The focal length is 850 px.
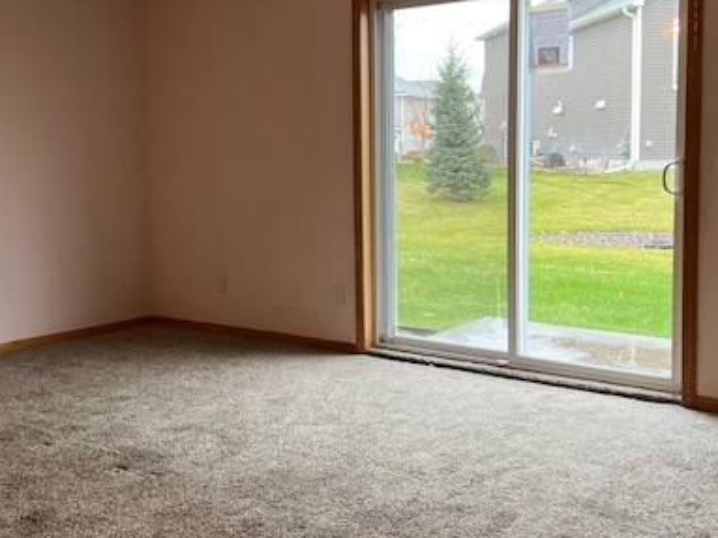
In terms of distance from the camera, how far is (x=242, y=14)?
529cm

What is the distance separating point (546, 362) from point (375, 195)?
1.37m

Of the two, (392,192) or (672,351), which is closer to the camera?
(672,351)

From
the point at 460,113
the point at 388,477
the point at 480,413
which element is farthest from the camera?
the point at 460,113

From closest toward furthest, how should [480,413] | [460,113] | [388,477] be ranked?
[388,477] < [480,413] < [460,113]

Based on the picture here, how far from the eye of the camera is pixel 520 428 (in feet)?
11.8

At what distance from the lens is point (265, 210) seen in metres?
5.35

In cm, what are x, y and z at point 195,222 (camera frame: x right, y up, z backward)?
(-109, 32, -573)

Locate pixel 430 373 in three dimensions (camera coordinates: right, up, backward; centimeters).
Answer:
(37, -54, -447)

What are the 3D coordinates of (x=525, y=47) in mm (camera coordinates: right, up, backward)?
(858, 1138, -4318)

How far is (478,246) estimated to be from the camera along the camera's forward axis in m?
4.60

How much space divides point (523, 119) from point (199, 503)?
8.34 ft

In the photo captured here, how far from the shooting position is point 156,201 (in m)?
5.94

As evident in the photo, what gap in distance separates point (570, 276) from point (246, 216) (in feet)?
7.05

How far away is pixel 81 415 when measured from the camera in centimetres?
387

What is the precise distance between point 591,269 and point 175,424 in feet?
6.99

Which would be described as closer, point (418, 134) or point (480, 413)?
point (480, 413)

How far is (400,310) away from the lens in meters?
5.02

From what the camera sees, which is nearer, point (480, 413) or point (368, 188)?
point (480, 413)

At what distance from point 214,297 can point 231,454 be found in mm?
2457

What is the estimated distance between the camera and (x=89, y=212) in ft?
18.5

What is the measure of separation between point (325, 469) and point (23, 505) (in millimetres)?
1028

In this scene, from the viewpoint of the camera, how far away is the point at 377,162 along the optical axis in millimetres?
4925
